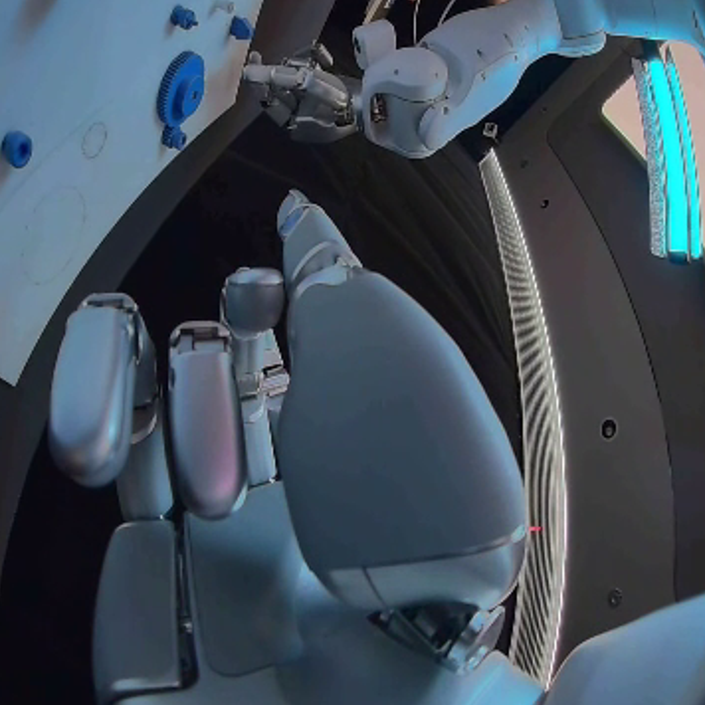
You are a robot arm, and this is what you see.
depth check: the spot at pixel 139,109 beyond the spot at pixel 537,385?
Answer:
No
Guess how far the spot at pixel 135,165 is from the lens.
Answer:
0.164 metres
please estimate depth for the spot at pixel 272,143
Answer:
0.751 metres
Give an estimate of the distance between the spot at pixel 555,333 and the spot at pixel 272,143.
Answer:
1.782 metres
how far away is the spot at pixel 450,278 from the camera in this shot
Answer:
1.288 metres
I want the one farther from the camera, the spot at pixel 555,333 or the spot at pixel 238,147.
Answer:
The spot at pixel 555,333
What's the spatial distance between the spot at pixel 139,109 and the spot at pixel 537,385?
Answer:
1.918 metres
